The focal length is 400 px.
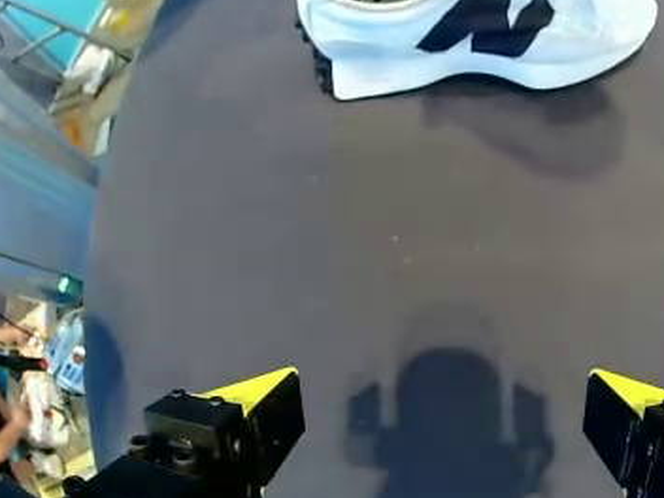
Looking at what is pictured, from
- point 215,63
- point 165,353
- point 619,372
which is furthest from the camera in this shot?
point 215,63

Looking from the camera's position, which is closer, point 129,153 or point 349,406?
point 349,406

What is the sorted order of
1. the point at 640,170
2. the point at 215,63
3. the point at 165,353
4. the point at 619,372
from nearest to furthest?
the point at 619,372 < the point at 640,170 < the point at 165,353 < the point at 215,63

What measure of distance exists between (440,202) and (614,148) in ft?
0.46

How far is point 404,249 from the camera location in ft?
0.86

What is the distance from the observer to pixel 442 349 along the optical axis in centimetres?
24.1

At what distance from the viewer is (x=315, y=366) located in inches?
10.35

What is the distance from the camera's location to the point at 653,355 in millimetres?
195

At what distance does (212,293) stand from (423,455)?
0.19m

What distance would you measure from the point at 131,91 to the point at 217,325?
0.29 metres

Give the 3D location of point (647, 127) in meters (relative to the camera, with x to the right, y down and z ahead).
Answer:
(0.240, -0.097, 0.226)

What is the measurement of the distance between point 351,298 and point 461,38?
19.1cm

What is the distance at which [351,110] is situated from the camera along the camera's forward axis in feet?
0.98

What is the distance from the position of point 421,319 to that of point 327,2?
0.21 m

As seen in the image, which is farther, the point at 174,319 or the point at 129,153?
the point at 129,153

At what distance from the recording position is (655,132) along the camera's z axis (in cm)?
22.3

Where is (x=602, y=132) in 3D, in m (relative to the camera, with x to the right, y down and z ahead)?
(0.198, -0.089, 0.237)

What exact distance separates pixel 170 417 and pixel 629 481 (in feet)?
0.36

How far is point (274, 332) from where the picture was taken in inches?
10.91

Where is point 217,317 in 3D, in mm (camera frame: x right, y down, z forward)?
(-89, 51, 293)

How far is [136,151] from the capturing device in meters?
0.36

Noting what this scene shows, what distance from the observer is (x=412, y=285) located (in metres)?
0.26

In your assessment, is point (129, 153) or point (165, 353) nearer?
point (165, 353)
